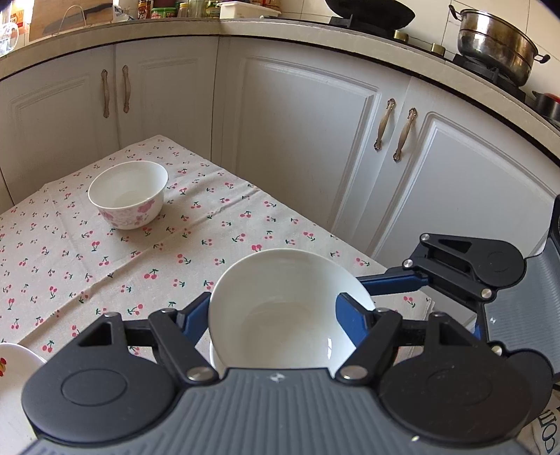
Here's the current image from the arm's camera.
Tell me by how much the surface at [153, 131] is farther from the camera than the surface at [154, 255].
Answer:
17.6 inches
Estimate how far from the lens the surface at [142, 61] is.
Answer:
21.4 inches
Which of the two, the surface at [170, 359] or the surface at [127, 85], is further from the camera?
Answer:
The surface at [127, 85]
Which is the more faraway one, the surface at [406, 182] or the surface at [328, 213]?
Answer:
The surface at [328, 213]
